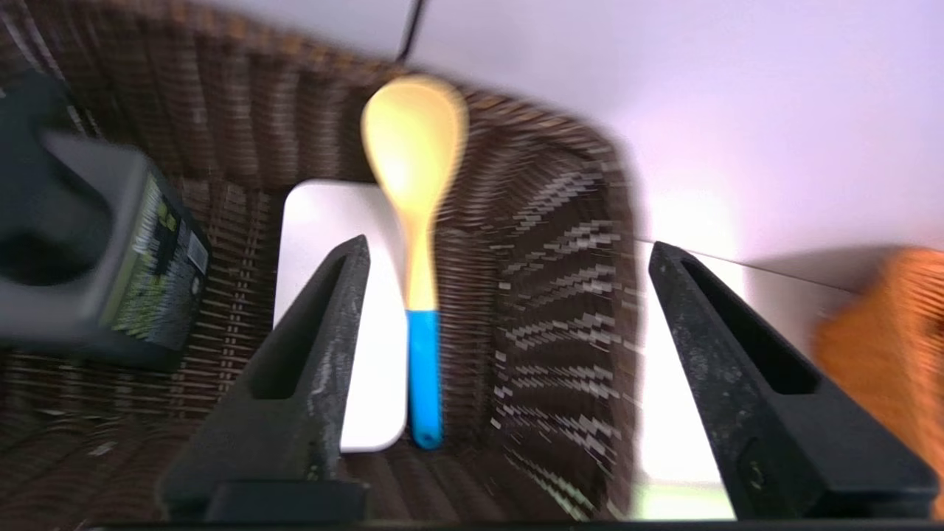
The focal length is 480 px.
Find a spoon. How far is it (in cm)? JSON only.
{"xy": [414, 119], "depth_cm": 21.7}
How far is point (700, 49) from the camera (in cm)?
19.3
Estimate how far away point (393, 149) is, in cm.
22.3
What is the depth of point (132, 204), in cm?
15.0
